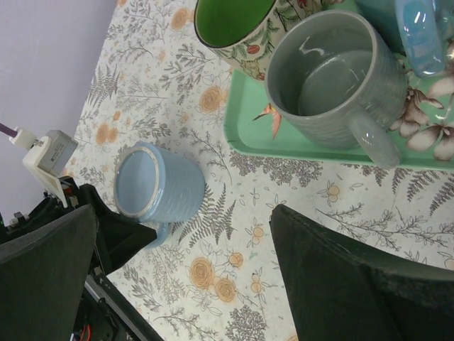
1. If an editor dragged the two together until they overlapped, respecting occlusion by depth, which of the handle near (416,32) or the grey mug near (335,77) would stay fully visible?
the handle
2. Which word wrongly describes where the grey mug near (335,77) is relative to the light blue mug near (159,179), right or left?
left
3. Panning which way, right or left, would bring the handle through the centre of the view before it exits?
right
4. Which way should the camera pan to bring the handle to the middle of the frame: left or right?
right
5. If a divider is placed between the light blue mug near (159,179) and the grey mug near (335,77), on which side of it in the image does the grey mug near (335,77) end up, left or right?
right
